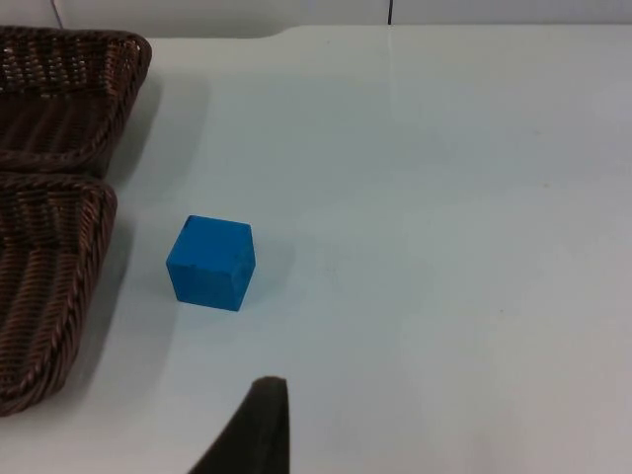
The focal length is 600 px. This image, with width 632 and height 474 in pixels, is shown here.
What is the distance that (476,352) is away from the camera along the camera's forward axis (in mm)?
443

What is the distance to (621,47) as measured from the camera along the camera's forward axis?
0.70 metres

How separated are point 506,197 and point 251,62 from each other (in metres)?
0.33

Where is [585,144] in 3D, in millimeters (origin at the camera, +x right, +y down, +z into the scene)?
(262, -106, 589)

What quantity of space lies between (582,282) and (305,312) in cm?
22.1

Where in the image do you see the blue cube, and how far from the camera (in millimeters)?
(210, 263), 435 millimeters

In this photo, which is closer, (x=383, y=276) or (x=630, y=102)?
(x=383, y=276)

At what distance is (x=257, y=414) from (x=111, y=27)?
74.7 cm

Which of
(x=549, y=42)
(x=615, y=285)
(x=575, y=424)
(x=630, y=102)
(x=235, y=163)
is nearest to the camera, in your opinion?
(x=575, y=424)

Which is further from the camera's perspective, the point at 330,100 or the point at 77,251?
the point at 330,100

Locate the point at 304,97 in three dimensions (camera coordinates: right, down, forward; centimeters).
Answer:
(-1.1, -16.7, 64.2)

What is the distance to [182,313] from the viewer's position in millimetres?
466

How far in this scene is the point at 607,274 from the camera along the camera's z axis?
1.600 ft

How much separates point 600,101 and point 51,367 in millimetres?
575

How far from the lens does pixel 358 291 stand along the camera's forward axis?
1.570 ft

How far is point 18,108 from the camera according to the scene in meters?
0.60

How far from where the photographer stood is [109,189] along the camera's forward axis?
458mm

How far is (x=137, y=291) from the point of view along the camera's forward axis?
0.48 meters
